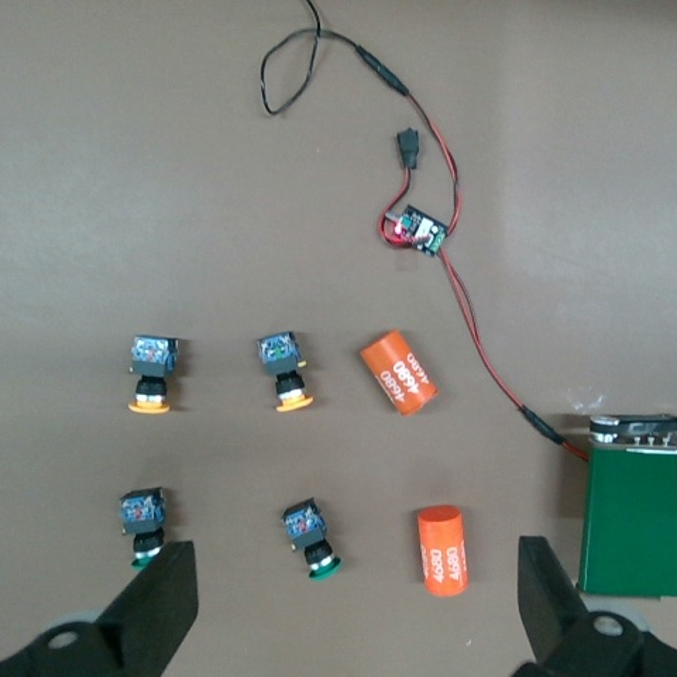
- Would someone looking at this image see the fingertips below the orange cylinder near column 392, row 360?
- yes
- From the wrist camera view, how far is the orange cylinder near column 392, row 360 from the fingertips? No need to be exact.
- approximately 15 inches
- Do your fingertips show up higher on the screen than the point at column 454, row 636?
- yes
